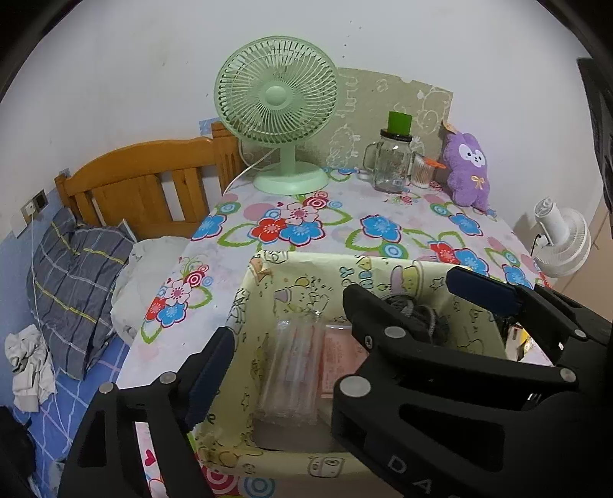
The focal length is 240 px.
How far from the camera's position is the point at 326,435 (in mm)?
158

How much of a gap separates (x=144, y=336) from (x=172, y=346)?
0.045 metres

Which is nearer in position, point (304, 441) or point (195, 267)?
point (304, 441)

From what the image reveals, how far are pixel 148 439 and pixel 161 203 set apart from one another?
0.727 meters

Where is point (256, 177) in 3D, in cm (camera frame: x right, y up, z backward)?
(-12.2, 20.7, -50.6)

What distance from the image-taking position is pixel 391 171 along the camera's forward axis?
1.505 ft

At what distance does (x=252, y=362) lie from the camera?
0.154 m

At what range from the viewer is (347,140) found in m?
0.549

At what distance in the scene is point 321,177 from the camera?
0.502 meters

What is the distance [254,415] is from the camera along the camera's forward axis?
0.153m

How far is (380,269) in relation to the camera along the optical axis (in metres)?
0.184

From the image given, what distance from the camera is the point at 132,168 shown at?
55.3 centimetres

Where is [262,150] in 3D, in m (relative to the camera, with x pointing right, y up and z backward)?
(-0.125, 0.319, -0.574)

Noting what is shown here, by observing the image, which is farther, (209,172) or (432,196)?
(209,172)

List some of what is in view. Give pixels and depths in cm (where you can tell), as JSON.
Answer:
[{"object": "wooden headboard", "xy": [146, 184], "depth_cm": 60.1}, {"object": "clear plastic packet", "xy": [295, 368]}, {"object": "purple plush toy", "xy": [469, 172], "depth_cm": 44.5}, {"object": "pink packet", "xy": [341, 360], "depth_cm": 18.3}, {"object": "pale yellow cartoon-print fabric box", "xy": [307, 268], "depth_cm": 18.8}, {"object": "green lid", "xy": [400, 123], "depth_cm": 39.5}]

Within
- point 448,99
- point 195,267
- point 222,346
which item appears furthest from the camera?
point 448,99

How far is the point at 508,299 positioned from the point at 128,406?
179 mm

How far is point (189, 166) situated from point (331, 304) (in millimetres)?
605
